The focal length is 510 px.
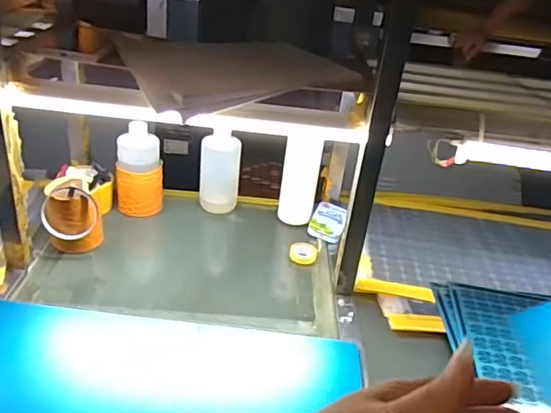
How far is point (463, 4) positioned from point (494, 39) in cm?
37.8

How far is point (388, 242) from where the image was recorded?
3.107 ft

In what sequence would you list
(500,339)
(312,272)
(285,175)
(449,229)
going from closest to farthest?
(500,339) → (312,272) → (285,175) → (449,229)

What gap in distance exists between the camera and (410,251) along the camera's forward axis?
925 mm

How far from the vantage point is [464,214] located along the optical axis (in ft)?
3.62

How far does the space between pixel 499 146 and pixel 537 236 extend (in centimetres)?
45.0

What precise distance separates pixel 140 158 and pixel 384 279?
0.46 m

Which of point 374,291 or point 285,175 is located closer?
point 374,291

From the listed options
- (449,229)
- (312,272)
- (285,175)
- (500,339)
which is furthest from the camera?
(449,229)

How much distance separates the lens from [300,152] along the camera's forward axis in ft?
3.01

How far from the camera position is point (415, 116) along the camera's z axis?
33.49 inches

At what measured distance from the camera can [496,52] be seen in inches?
74.35

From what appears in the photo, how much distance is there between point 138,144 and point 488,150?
560 mm

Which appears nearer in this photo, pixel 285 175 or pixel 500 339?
pixel 500 339

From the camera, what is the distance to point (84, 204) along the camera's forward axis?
0.79 meters

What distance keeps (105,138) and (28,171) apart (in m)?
0.15

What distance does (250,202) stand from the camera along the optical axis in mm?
998

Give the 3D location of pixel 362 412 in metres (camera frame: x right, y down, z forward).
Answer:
(0.046, 0.109, 0.271)

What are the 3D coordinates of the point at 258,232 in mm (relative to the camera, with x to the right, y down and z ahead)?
(-33, 49, 985)

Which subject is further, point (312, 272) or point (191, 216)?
point (191, 216)

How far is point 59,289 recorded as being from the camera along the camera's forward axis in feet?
2.46

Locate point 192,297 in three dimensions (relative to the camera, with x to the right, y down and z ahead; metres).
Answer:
(-0.123, 0.136, 0.763)

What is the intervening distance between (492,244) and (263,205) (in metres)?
0.45
